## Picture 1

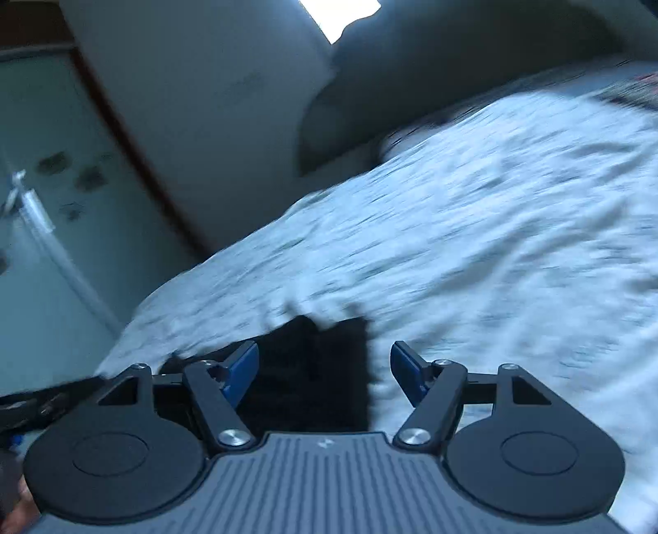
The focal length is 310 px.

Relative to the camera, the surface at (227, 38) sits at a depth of 1.129 metres.
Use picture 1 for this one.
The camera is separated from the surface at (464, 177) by 0.402 metres.
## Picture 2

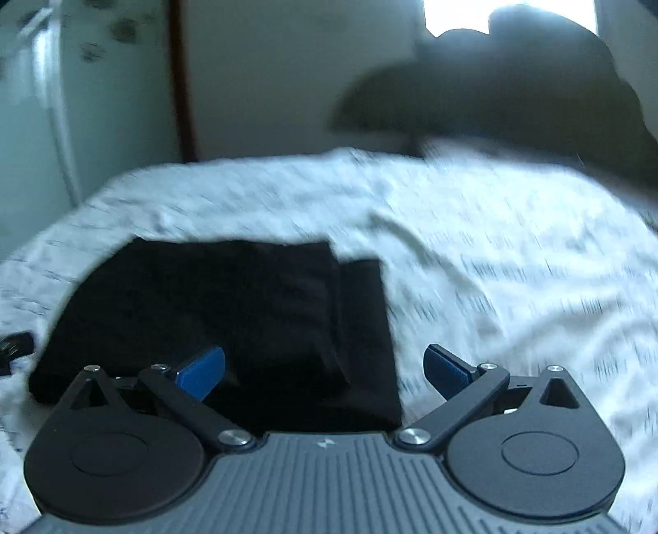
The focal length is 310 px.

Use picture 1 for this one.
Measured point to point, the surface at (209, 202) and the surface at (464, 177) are 1.504 metres apart.
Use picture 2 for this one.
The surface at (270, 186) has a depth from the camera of 0.510 metres.
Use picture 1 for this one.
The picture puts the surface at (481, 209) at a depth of 0.311 metres.
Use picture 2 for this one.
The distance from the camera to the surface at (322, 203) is 0.427 metres.
